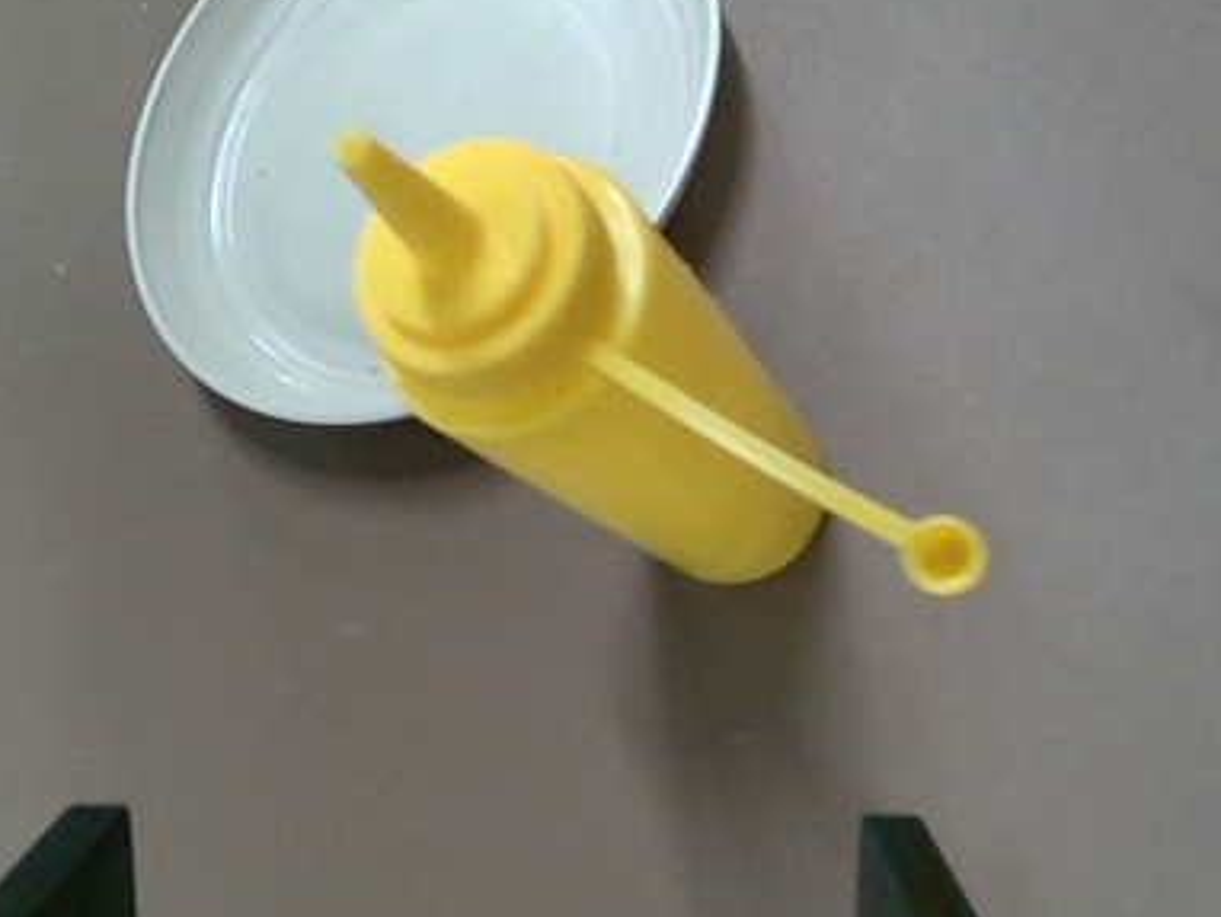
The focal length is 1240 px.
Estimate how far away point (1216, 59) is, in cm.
29.9
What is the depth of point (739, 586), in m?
0.302
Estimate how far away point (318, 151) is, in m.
0.395
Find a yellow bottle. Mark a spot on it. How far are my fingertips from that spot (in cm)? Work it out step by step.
Where the fingertips would meet: at (508, 842), depth ≈ 16.4 cm
Yellow bottle: at (535, 321), depth ≈ 17.0 cm
Forward = object depth - fingertip depth = 17.0 - 16.4 = 0.6 cm
Right of the fingertips ≈ 0.3 cm
Down from the fingertips ≈ -6.9 cm
Total distance = √(forward² + right² + down²) = √(0.6² + 0.3² + (-6.9)²) = 6.9 cm
